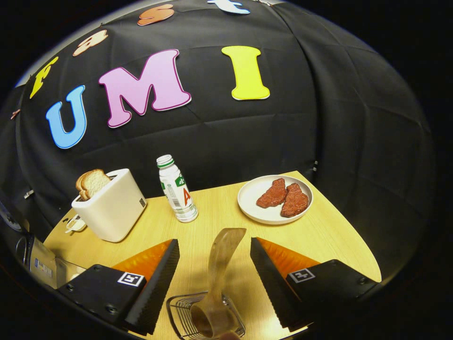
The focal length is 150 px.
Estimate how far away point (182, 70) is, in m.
0.45
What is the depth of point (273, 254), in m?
0.10
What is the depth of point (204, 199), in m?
0.48
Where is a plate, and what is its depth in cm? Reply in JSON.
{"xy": [250, 207], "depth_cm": 37.5}
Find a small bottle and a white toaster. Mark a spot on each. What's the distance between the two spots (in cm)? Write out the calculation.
Small bottle: pixel (176, 191), depth ≈ 34.5 cm
White toaster: pixel (112, 207), depth ≈ 33.7 cm
Offset in the image plane ≈ 19.5 cm
Depth offset = 34.5 - 33.7 = 0.8 cm
Total distance = √(offset in the image plane² + depth offset²) = √(19.5² + 0.8²) = 19.5 cm
